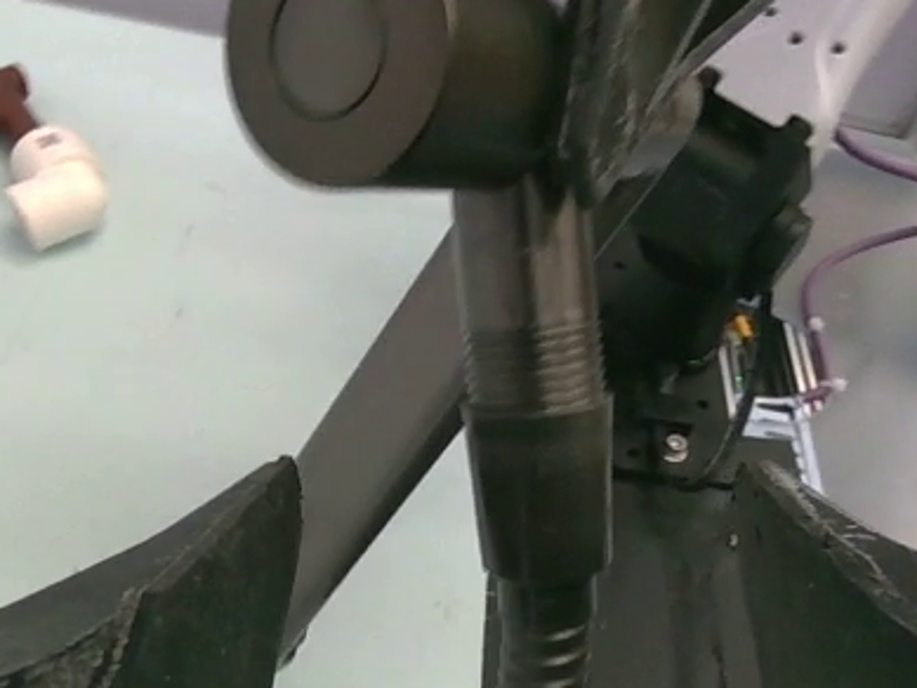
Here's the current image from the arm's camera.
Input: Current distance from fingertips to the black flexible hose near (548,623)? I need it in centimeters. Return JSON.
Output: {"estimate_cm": 2.5}
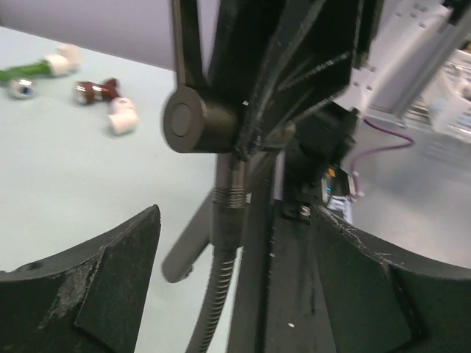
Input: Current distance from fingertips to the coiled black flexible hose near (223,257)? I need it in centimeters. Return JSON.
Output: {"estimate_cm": 3.1}
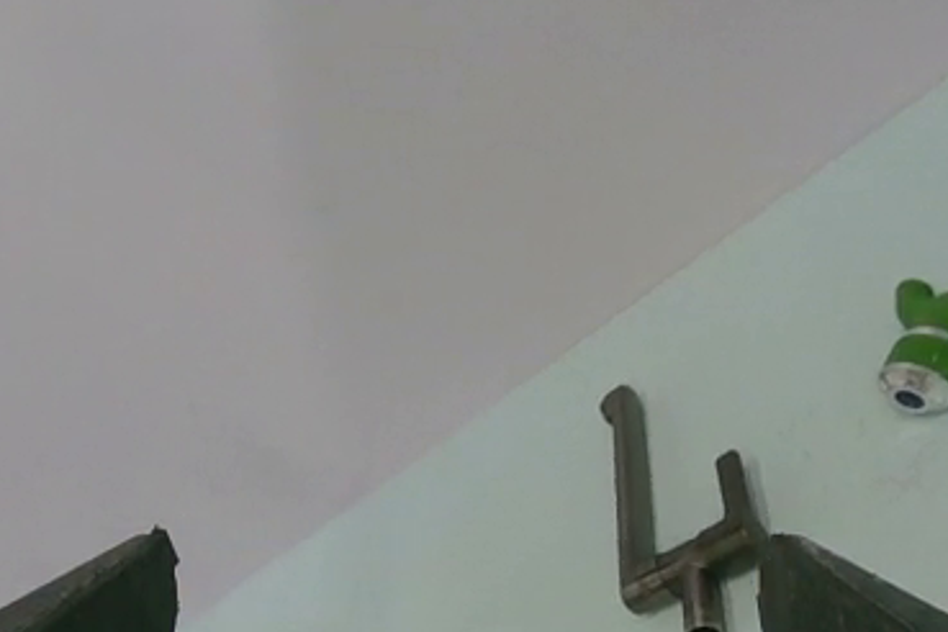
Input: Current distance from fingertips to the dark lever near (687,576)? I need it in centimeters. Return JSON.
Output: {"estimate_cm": 42.2}
